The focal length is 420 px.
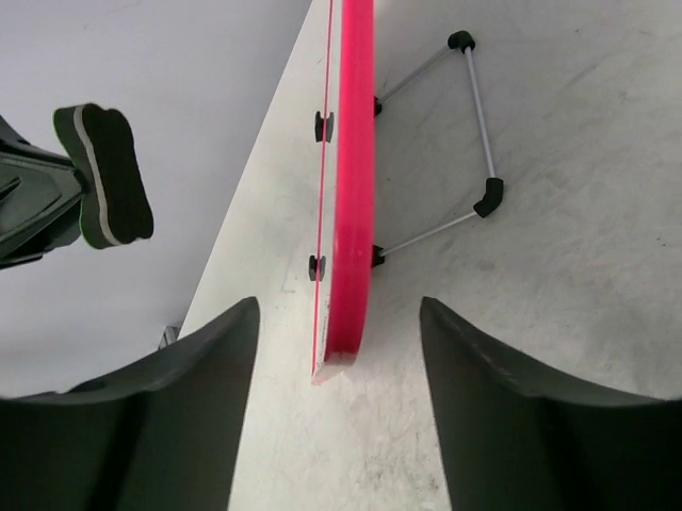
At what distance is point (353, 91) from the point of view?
7.8cm

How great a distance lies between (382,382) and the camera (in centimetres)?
30.5

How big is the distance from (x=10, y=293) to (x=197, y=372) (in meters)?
0.687

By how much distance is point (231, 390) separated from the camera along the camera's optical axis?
0.373 feet

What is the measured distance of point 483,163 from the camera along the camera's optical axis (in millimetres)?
279

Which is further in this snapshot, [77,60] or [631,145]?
[77,60]

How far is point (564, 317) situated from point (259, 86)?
0.578 m

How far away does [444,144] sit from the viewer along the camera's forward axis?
0.311 m

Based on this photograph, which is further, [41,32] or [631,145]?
[41,32]

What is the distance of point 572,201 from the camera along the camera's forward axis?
22.5cm

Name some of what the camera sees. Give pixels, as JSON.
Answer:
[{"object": "wire stand", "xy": [482, 118]}]

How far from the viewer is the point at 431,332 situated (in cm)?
13.6

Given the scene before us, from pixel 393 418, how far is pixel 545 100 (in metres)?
0.230

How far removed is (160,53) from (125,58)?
0.045m

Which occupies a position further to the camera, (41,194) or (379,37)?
(379,37)

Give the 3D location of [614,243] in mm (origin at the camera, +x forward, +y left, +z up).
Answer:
(205, -135, 9)

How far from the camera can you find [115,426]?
5.7cm

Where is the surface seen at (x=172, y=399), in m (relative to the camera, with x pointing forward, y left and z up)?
(0.075, 0.031, -0.025)
